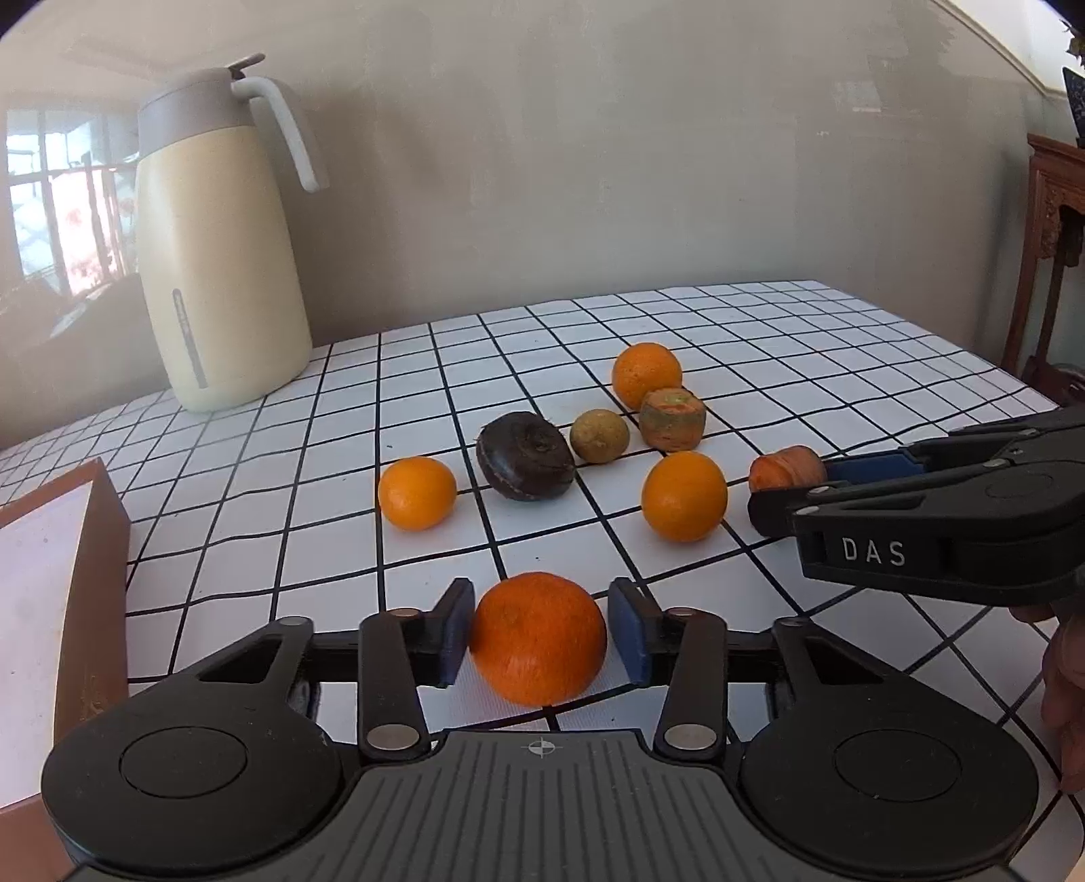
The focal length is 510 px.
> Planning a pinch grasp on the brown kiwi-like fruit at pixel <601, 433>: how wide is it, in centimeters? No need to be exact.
It's about 3 centimeters across.
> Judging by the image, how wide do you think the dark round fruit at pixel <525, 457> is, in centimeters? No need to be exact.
Looks like 4 centimeters.
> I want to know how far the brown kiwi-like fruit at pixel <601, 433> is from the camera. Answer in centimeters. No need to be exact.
Maybe 24 centimeters.
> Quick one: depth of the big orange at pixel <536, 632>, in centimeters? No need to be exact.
Approximately 12 centimeters.
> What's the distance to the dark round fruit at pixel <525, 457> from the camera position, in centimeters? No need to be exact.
The dark round fruit at pixel <525, 457> sits about 21 centimeters away.
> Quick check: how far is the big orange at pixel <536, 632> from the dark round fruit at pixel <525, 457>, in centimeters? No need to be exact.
Around 10 centimeters.
